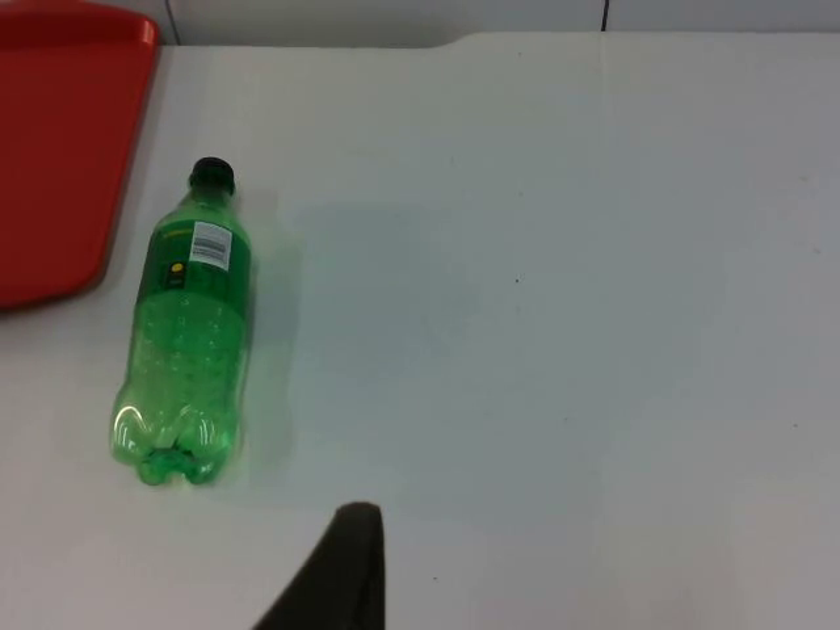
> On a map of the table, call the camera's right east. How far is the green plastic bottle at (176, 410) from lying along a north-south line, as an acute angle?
around 1°
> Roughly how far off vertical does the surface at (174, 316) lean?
around 79°
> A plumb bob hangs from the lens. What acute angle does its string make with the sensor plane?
around 49°
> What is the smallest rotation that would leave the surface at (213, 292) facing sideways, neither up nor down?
around 50°
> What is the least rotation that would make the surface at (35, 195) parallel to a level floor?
around 0°
